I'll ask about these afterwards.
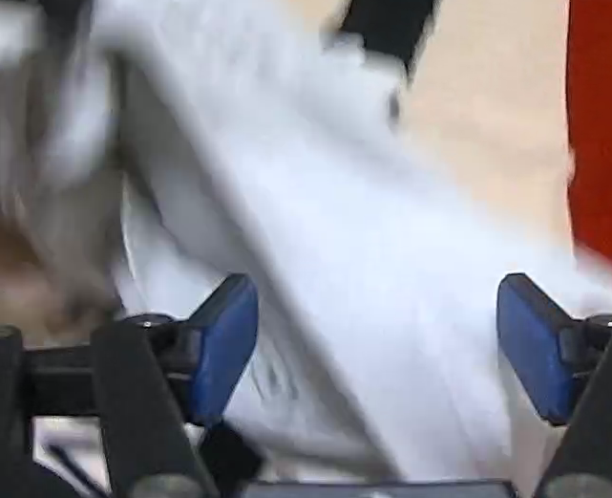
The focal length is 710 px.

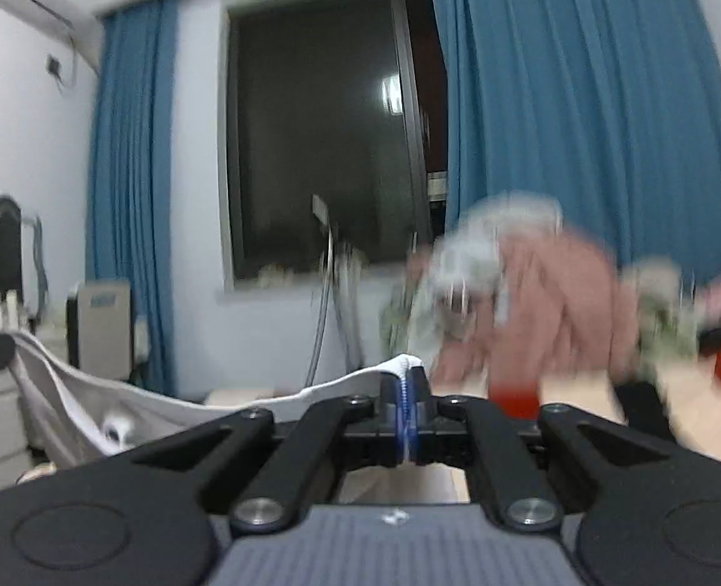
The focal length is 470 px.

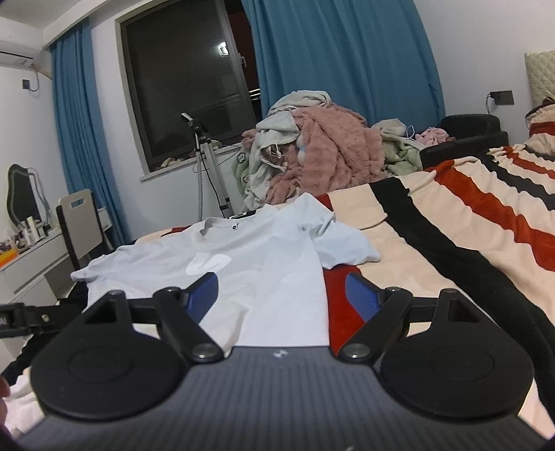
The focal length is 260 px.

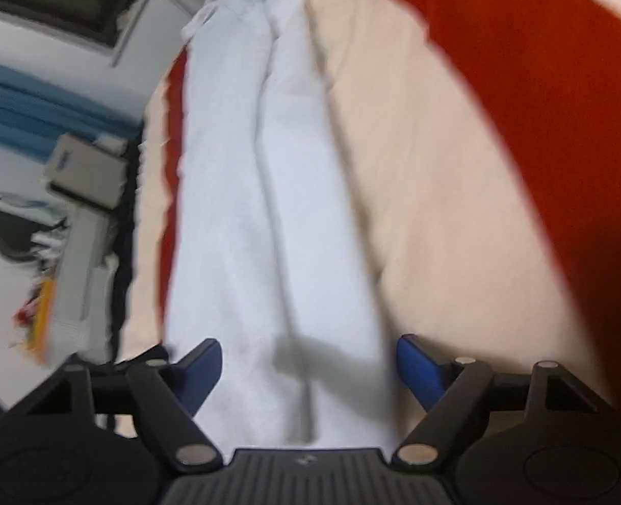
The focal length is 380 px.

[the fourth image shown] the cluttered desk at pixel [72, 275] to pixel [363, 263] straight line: 139.7 centimetres
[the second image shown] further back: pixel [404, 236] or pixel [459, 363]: pixel [404, 236]
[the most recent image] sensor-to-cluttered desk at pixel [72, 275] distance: 122.6 centimetres
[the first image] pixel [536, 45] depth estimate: 53.7 centimetres
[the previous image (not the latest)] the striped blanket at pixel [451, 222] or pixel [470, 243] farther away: the striped blanket at pixel [451, 222]
